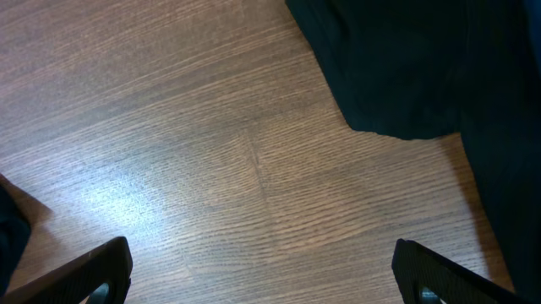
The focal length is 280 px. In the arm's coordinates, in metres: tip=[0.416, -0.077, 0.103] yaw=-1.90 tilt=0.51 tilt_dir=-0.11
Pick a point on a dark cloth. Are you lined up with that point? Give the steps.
Dark cloth: pixel (13, 224)
Going straight down, the gripper lands at: (286, 206)
Offset right in the picture: about -0.241 m
Offset up in the picture: about -0.022 m
Picture right, in the arm's axes = (cos(yaw), sin(yaw)) = (cos(-1.90), sin(-1.90)) = (-0.323, -0.946)
Picture up, in the arm's axes = (-sin(yaw), cos(yaw)) = (0.946, -0.323)
Move = offset right * picture right + offset up * picture up = -0.241 * (-0.323, -0.946) + (-0.022) * (0.946, -0.323) = (0.057, 0.235) m
New position = tip + move = (0.416, -0.077) + (0.057, 0.235) = (0.473, 0.158) m
Distance to move = sqrt(0.057^2 + 0.235^2) = 0.242 m
Lined up (within 0.02 m)? 0.242 >= 0.02, so no
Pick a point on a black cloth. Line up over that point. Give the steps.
Black cloth: pixel (427, 62)
Going straight down, the gripper lands at: (286, 206)
Offset right in the picture: about 0.095 m
Offset up in the picture: about 0.101 m
Picture right, in the arm's axes = (cos(yaw), sin(yaw)) = (cos(-1.90), sin(-1.90)) = (-0.323, -0.946)
Picture up, in the arm's axes = (-sin(yaw), cos(yaw)) = (0.946, -0.323)
Move = offset right * picture right + offset up * picture up = 0.095 * (-0.323, -0.946) + 0.101 * (0.946, -0.323) = (0.065, -0.122) m
New position = tip + move = (0.416, -0.077) + (0.065, -0.122) = (0.481, -0.199) m
Distance to move = sqrt(0.065^2 + (-0.122)^2) = 0.138 m
Lined up already (within 0.02 m)? 0.138 >= 0.02, so no
